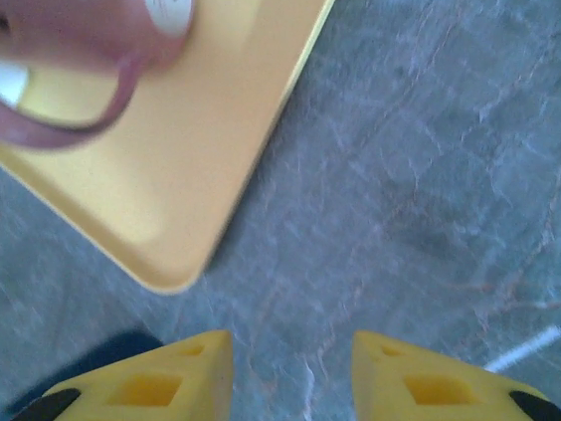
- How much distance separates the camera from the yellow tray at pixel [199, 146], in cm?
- 21.8 cm.
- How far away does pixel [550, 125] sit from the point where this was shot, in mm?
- 150 mm.
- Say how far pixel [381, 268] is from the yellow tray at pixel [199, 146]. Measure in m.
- 0.118 m.
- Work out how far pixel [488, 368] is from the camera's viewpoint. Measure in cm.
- 17.7 cm.
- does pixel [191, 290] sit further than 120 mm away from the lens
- Yes.
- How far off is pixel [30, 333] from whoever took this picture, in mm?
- 323 mm.
